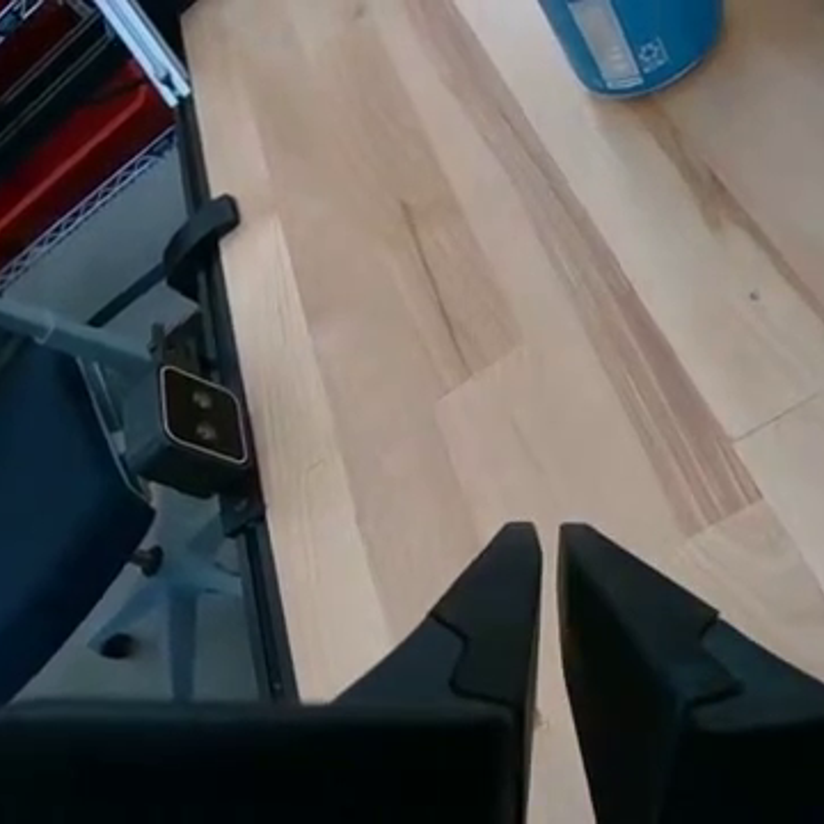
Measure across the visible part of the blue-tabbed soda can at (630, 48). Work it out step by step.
Actual size ≈ 6.0 cm
Opposite edges: (564, 48), (712, 48)
Size in the image = 712 - 564 = 148 px
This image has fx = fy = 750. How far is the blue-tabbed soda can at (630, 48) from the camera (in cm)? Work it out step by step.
Depth = focal length · actual size / size in the image = 750 · 6.0 / 148 = 30.4 cm
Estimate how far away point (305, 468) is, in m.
0.328
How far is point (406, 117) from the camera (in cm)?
38.9
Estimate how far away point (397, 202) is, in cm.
36.6
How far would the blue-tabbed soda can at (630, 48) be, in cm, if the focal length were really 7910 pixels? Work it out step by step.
Depth = focal length · actual size / size in the image = 7910 · 6.0 / 148 = 320.7 cm
